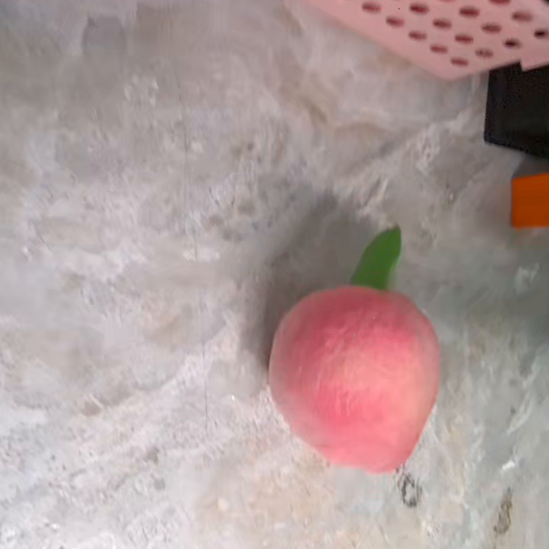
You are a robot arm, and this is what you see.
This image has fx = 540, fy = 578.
How much distance lies between the peach at (353, 351) and the green leaf at (381, 253), point to point? I need it in m. Use a full sentence. Measured point to point, the peach at (353, 351) and the green leaf at (381, 253) are 0.080 m apart.
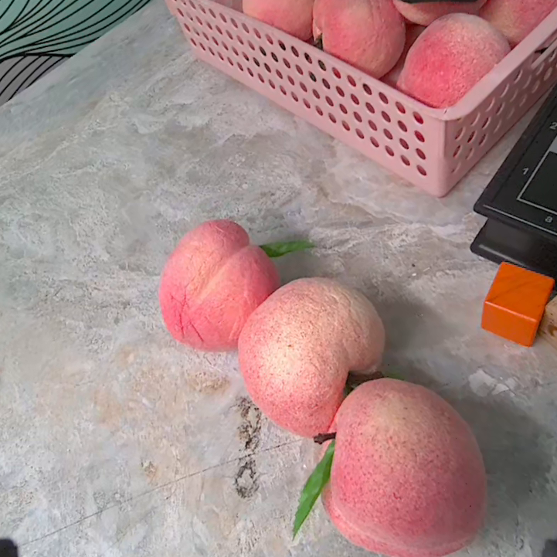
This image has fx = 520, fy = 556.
How much distance lies between the pink basket at (429, 144) and the peach at (315, 334), point to point? I need it in m. Use a full sentence. Measured point to point, the pink basket at (429, 144) and the peach at (315, 334) are 0.148 m apart.
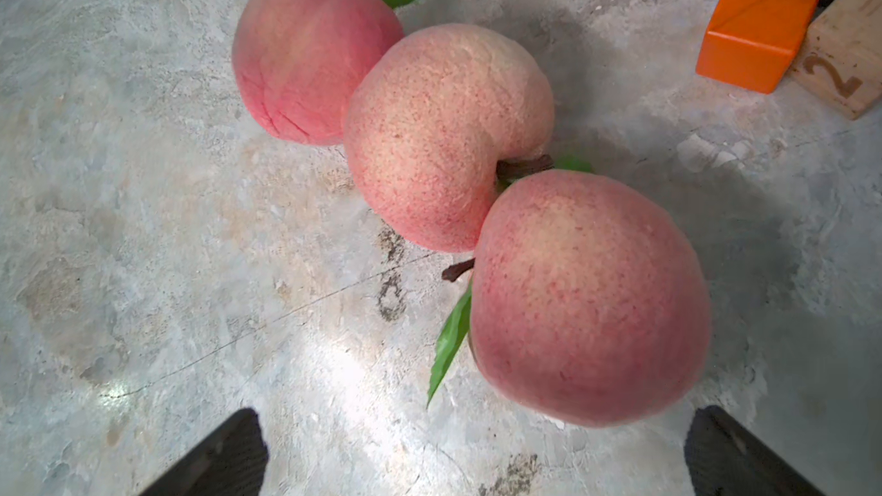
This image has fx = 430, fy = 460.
How much distance lies between the peach at (454, 105) and the orange cube at (767, 4), point to point? I need it in m. Use a full sentence. Measured point to point, the peach at (454, 105) and the orange cube at (767, 4) are 0.116 m apart.
